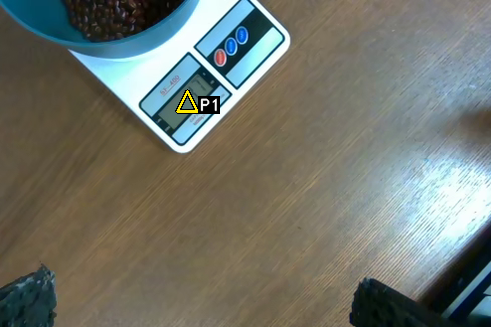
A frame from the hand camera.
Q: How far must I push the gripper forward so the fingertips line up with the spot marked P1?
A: Looks like 225 millimetres.
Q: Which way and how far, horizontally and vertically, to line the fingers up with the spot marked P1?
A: Shift 20 millimetres to the left and 6 millimetres up.
